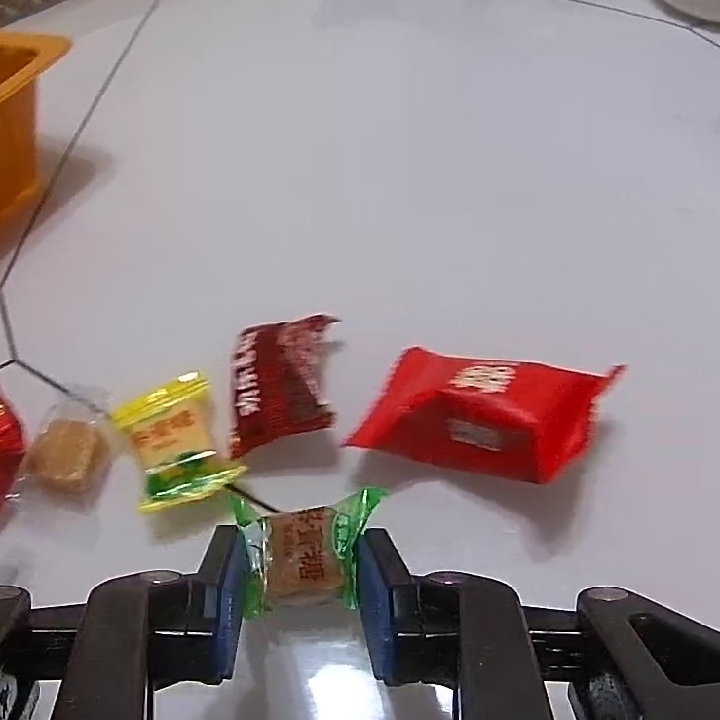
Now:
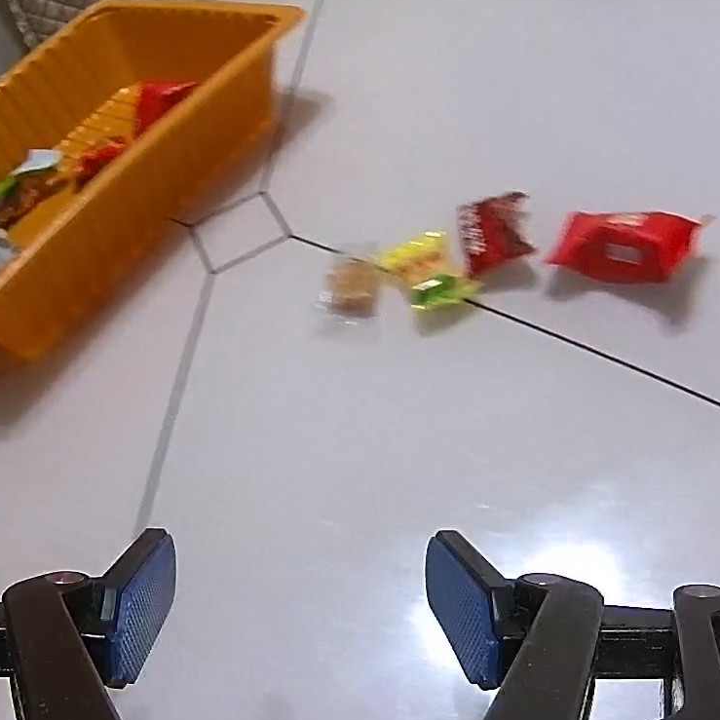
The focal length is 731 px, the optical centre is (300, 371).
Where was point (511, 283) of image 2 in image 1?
[298, 464]
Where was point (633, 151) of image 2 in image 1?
[509, 247]
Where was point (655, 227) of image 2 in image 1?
[530, 395]
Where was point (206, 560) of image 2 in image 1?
out of view
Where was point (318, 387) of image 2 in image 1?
hidden
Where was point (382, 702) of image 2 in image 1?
out of view
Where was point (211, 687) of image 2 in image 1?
out of view
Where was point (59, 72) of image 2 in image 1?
out of view
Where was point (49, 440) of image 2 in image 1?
out of view
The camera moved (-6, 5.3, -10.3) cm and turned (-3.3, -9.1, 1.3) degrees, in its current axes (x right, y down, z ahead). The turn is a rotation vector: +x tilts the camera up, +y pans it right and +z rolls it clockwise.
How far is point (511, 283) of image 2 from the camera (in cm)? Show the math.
Match in image 1: (298, 464)
Lens distortion: too large to triangulate
Depth by eye ≈ 31.7 cm
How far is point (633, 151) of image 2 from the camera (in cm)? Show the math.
Match in image 1: (509, 247)
Lens distortion: too large to triangulate
Depth by eye ≈ 34.4 cm
